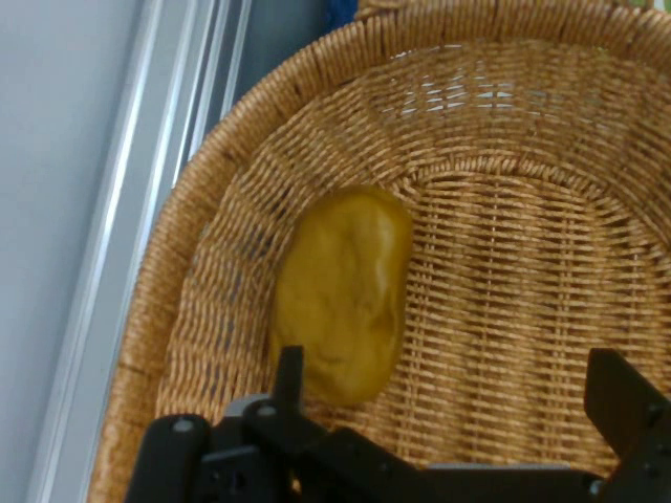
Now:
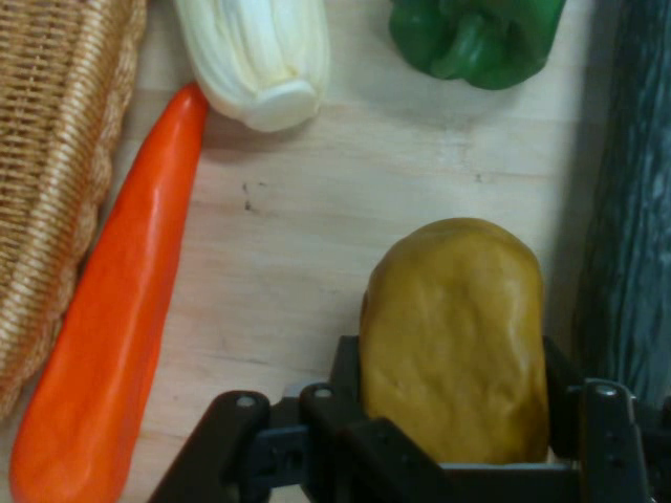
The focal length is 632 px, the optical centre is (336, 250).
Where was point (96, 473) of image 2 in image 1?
out of view
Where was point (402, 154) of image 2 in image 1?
out of view
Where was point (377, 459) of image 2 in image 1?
on the gripper
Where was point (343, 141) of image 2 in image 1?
out of view
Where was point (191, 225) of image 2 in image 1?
out of view
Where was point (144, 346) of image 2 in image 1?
out of view
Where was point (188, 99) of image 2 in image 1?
out of view
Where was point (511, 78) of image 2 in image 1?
out of view
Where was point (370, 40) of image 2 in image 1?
out of view
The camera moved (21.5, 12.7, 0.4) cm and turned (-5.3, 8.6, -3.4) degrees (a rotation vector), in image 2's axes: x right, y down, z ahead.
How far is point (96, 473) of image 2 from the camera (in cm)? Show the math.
Match in image 1: out of view, so can't triangulate
Depth by eye ≈ 22.9 cm
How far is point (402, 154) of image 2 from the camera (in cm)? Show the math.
Match in image 1: out of view, so can't triangulate
Depth by eye ≈ 25.7 cm
